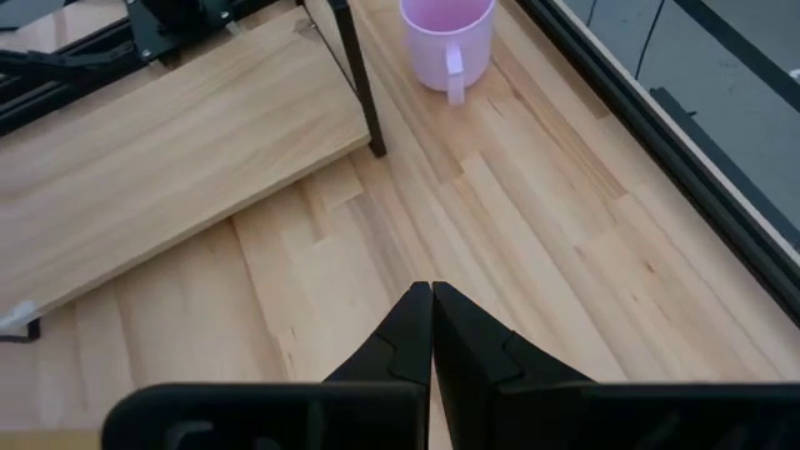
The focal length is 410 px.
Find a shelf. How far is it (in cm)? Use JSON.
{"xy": [164, 150], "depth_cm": 41.0}
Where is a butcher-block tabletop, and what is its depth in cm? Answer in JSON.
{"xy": [550, 251], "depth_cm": 36.1}
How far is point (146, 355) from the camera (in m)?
0.39
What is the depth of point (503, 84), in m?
0.43
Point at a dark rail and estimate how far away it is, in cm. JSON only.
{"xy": [650, 125], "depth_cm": 37.2}
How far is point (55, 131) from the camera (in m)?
0.45
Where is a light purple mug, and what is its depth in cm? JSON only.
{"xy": [446, 39], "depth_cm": 35.1}
